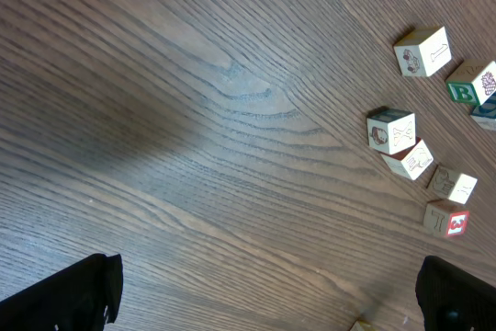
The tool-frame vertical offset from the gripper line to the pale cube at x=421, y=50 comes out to 5.1 cm up.
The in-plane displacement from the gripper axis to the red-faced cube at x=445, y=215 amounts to 20.9 cm to the right and 12.2 cm down.
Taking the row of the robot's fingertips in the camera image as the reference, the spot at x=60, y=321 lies below it.
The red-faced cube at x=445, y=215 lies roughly 31.5 cm from the fingertips.
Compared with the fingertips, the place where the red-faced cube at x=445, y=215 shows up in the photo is higher.
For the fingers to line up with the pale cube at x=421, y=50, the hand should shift 13.3 cm to the right.
